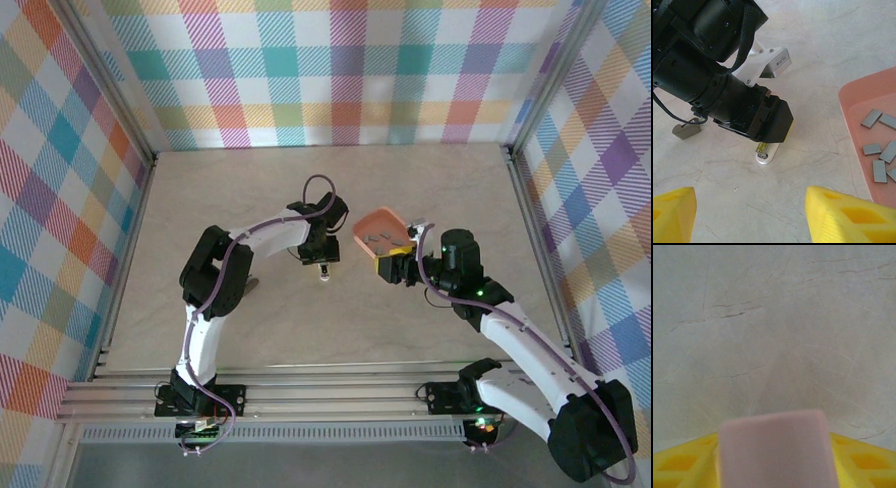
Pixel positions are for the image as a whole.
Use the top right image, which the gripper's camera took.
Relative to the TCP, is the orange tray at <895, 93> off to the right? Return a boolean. True
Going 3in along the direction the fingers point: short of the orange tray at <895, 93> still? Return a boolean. True
